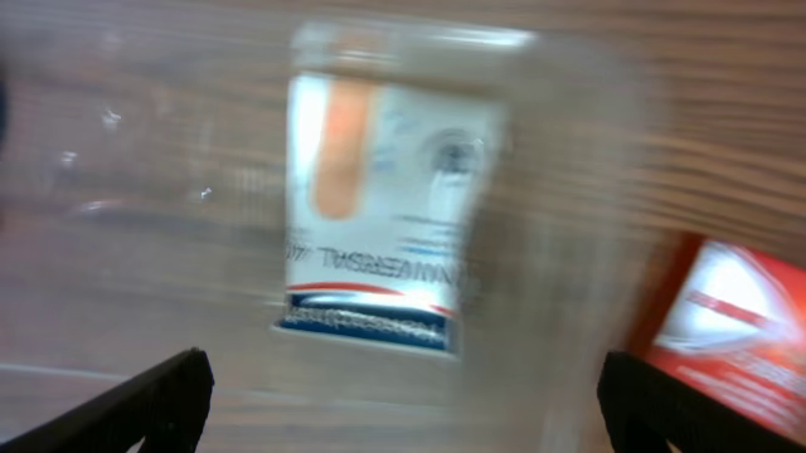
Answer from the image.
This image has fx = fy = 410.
Is the red box at (718, 327) further left than the gripper is? Answer in JSON. -> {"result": false}
What is the lateral distance, with direction, from the gripper tips to the bandage box at (378, 214) (millimeters)? Answer in JSON. Positive means left. -> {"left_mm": 9}
How far does the camera sit from the bandage box at (378, 214) (millimeters)? Answer in JSON. -> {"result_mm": 163}
As viewed from the wrist camera, by how much is the bandage box at (378, 214) above or below the gripper's line (millimeters)? Answer in JSON. Positive means down. -> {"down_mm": -7}
tcp to the red box at (718, 327) along the approach axis, how far
I need it in millimeters. Answer in JSON. -> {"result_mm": 74}
